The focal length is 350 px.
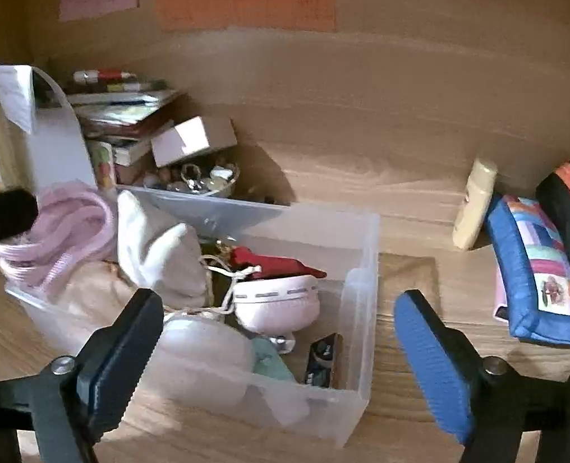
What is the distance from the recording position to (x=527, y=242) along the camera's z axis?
255 millimetres

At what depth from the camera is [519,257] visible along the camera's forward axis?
250 mm

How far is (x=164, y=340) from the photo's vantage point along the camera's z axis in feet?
0.611

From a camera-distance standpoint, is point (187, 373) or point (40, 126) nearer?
point (187, 373)

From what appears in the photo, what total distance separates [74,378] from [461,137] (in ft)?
1.244

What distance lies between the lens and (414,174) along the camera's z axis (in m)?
0.367

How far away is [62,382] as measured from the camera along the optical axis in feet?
0.204

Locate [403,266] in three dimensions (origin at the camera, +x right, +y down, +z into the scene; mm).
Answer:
(118, 36, 334)

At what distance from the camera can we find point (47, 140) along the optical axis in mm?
313

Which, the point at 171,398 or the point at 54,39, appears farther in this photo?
the point at 54,39

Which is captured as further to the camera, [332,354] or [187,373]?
[332,354]

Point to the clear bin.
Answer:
(361, 282)

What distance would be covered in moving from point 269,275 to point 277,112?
20.7 centimetres

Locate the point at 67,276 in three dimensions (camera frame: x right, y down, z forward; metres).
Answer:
(-0.153, 0.034, 0.210)

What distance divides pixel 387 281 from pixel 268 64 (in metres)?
0.253

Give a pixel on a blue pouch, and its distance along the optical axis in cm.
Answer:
(541, 276), 22.5 cm

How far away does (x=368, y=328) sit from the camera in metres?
0.183

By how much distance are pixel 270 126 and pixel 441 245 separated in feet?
0.768

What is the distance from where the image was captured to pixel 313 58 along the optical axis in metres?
0.323
